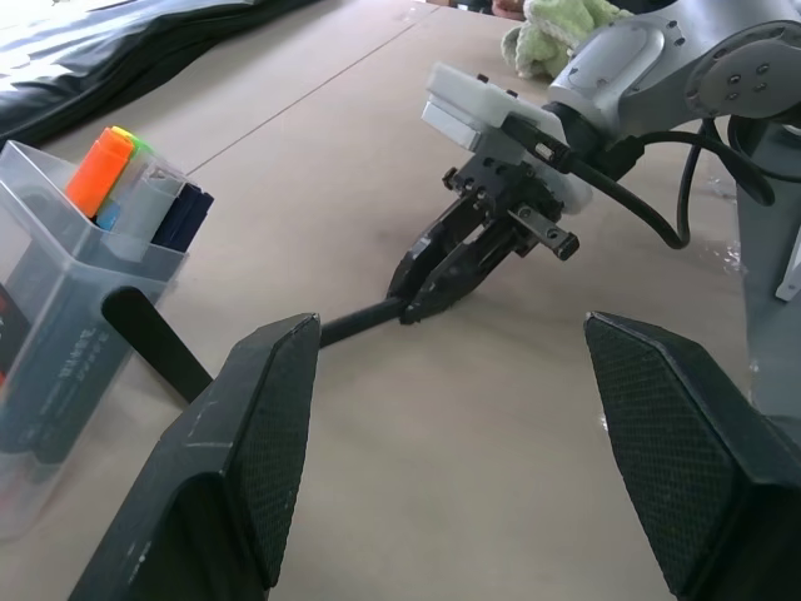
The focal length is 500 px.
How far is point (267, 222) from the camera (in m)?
0.310
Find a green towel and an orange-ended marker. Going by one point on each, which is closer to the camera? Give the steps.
Green towel: pixel (541, 44), depth ~ 49.2 cm
Orange-ended marker: pixel (95, 175), depth ~ 16.8 cm
Comparison: 16.8 < 49.2
Closer to the camera: orange-ended marker
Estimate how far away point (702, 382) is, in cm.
6.8
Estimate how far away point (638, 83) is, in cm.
23.6
